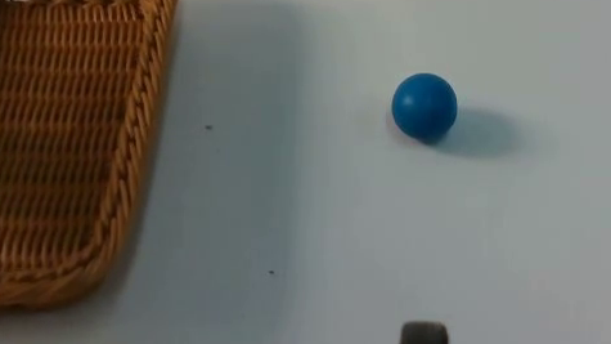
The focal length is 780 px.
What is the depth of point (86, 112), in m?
0.517
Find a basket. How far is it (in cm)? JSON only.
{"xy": [156, 31], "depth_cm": 48.6}
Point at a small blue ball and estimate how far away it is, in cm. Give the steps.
Position in the image: (423, 106)
Edge pixels: (411, 139), (437, 75)
Apparent span = sqrt((437 - 411)**2 + (139 - 75)**2) = 69 px
True span ~ 4.4 cm
Depth = focal length * true span / apparent span = 780 * 4.4 / 69 = 49.7 cm
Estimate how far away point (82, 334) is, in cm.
42.8
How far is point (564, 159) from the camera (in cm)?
52.2
